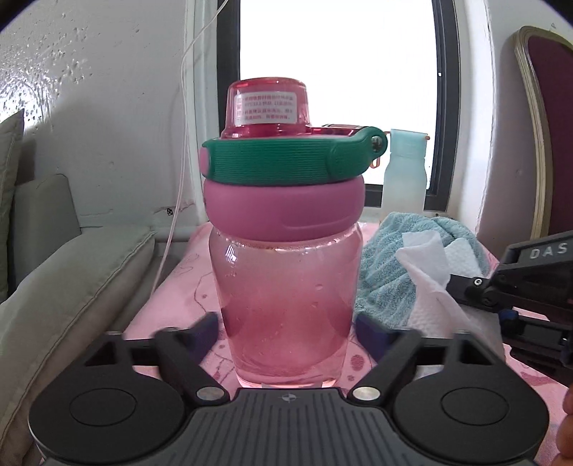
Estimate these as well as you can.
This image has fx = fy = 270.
(1) Work out how far the spot at <85, 127> is from the camera's viewpoint.
Solution: 41.2cm
(2) Can you tell me which is farther away, the spot at <461, 384> or the spot at <420, 204>?
Solution: The spot at <420, 204>
(3) The spot at <486, 365> and the spot at <85, 127>: distance?
Solution: 69.9cm
